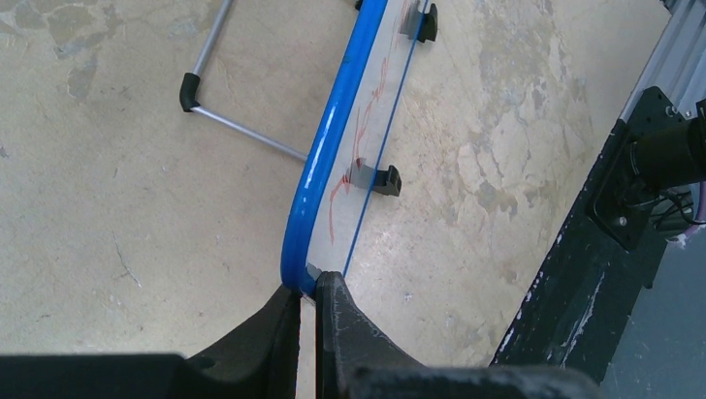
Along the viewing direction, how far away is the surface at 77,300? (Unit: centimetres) About 24.0 cm.
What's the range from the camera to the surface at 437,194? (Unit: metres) It's 0.358 m away.
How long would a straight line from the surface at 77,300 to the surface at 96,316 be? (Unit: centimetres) Approximately 1.4 cm.
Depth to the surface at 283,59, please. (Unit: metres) 0.322 m or so.
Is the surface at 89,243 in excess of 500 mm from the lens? No.
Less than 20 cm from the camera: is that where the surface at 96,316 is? No.
